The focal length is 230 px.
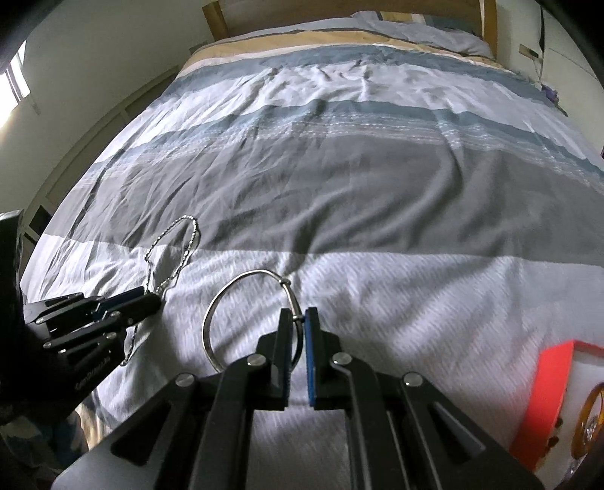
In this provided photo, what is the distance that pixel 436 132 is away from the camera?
0.220 m

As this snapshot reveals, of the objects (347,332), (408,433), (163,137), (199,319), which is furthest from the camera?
(163,137)

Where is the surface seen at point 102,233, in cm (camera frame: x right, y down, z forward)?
(-28.5, -3.0, 24.6)

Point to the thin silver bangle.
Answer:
(226,301)

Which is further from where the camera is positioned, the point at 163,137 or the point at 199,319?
the point at 163,137

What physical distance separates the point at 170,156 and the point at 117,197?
0.365ft

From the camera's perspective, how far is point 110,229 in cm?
24.3

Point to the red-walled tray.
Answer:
(547,381)

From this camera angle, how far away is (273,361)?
0.249ft

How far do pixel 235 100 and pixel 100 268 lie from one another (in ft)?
1.283

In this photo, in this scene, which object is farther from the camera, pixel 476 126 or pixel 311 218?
pixel 476 126

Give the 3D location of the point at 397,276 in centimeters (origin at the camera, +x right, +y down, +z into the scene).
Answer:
(6.5, 1.5, 14.2)

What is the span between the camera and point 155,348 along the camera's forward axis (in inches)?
5.79

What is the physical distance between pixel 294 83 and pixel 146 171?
332mm

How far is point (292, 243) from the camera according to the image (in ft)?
0.569

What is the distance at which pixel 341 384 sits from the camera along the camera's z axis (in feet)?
0.215

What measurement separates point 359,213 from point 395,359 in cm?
10.9

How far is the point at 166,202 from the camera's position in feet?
0.791

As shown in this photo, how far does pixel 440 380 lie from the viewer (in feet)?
0.341
